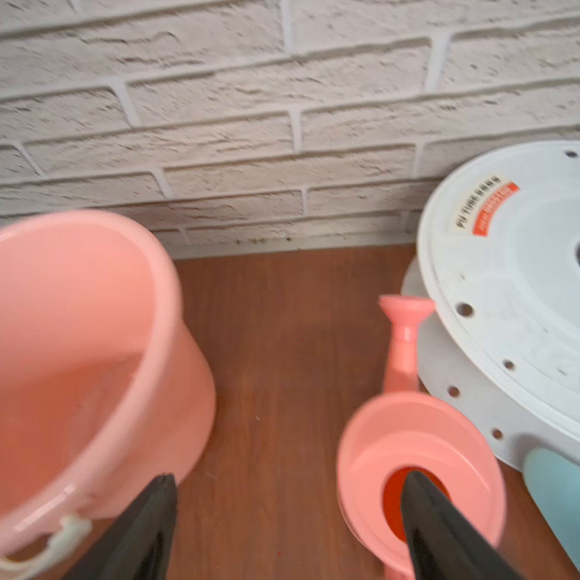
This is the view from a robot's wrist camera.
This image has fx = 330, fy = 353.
Operator: Find: distance between gripper tips and the pink watering can at (405, 431). Round it. Tell me briefly.
Robot: roughly 5 inches
Operator: How far do I shift left or right to line up with the pink bucket at (25, 389)? Round it. Tell me briefly.
Robot: Estimate: 9 inches to the left.
Operator: How far is it, along the gripper's heading, from the fingertips to the pink bucket at (25, 389)? Round it. Tell me briefly.
Robot: Approx. 7 inches.
